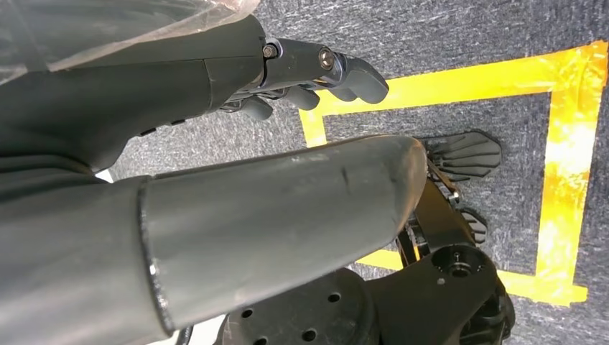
I need to know: is point [584, 231] over 30 centimetres from the camera? Return a boolean.
Answer: True
I need to know: is point [559, 106] over 100 centimetres from the camera? Return a boolean.
Answer: False
I need to know: is point [560, 248] over 40 centimetres from the camera? Return a boolean.
Answer: True
I need to know: is point [396, 40] over 40 centimetres from the camera? Return a boolean.
Answer: True
